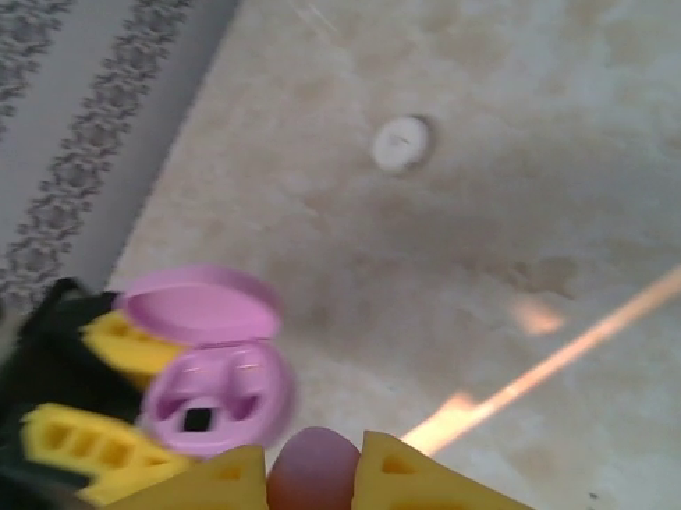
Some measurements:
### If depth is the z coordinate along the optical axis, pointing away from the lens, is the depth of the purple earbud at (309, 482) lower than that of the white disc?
Yes.

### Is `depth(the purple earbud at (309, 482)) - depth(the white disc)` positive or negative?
Negative.

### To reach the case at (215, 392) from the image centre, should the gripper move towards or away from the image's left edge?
Towards.

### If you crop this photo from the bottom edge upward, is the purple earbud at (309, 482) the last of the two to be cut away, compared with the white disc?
No.

